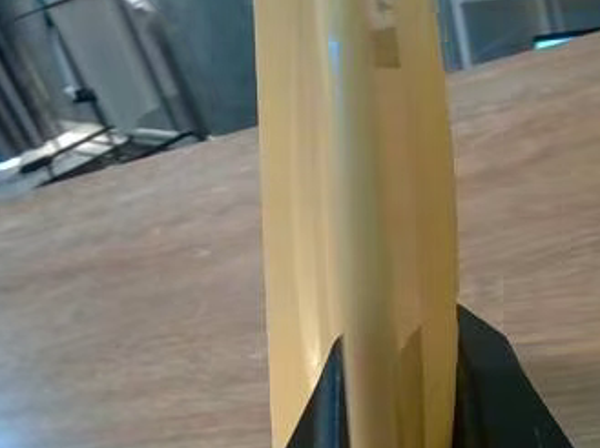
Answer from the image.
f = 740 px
> Is the spot at pixel column 331, row 235 or is the spot at pixel column 119, row 403 the farther one from the camera?
spot at pixel column 119, row 403
> Could you estimate how far the spot at pixel column 584, row 177 is from the camera (centimeters)? Digits only.
33.6
> What's the depth to the spot at pixel column 208, row 261 (centimeters)? Digits only.
40.1
> With the spot at pixel column 48, row 410 as zero, what's the depth of the spot at pixel column 513, row 128 (centimeters)? Digits only.
10.8
> Along the viewing direction, how far away is the spot at pixel column 134, row 441 (centimeters)? Digits only.
26.7
